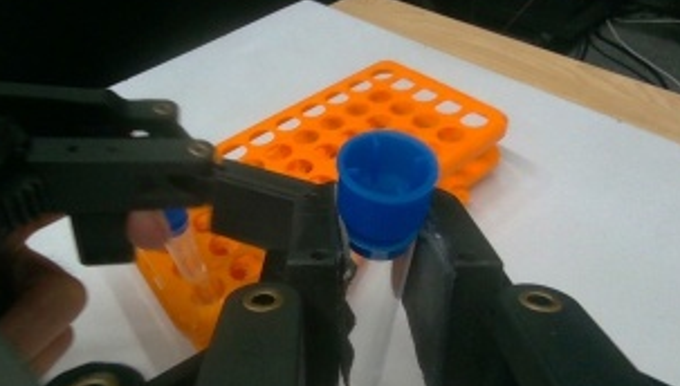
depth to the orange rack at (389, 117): 33.7 centimeters
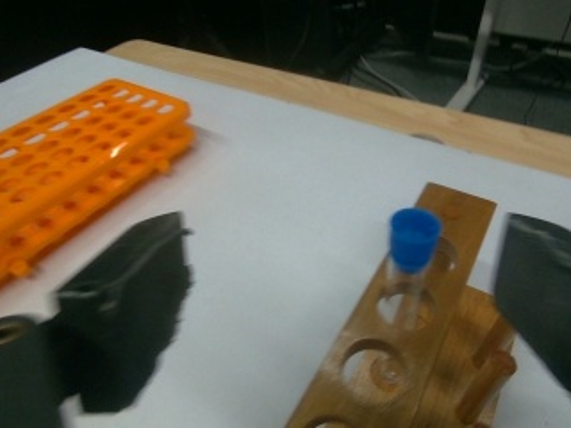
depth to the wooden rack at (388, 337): 13.9 centimeters
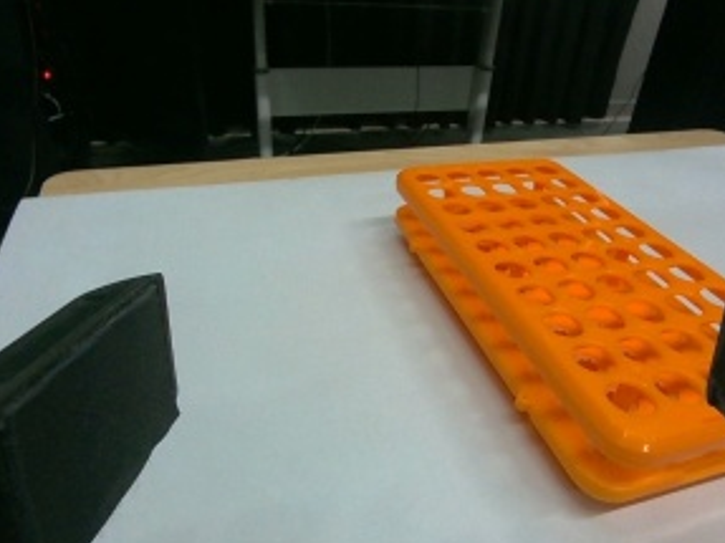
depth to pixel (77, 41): 173.8 centimeters
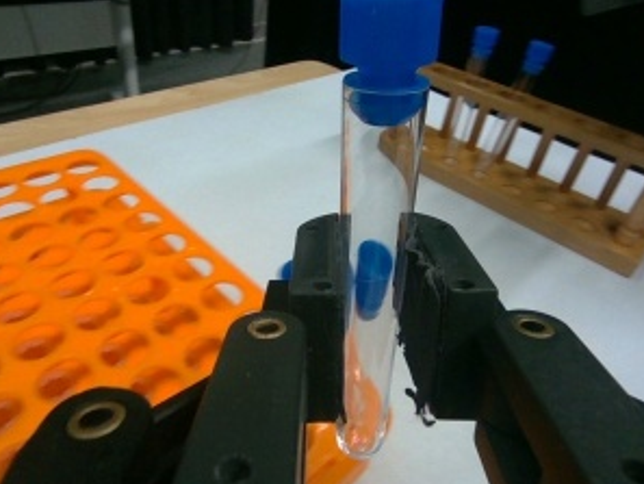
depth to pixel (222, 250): 30.6 centimeters
